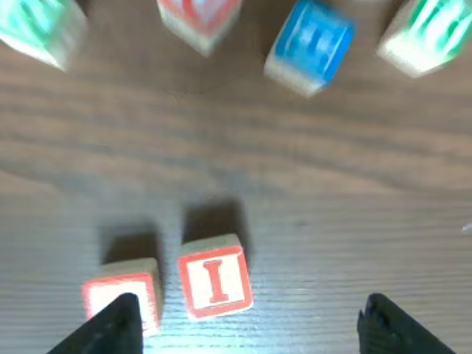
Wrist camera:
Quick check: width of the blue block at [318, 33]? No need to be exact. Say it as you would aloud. three centimetres
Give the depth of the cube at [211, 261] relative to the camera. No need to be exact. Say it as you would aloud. twenty centimetres
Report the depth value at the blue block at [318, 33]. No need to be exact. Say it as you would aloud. twenty centimetres
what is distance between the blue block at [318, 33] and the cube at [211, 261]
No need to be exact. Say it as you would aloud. twelve centimetres
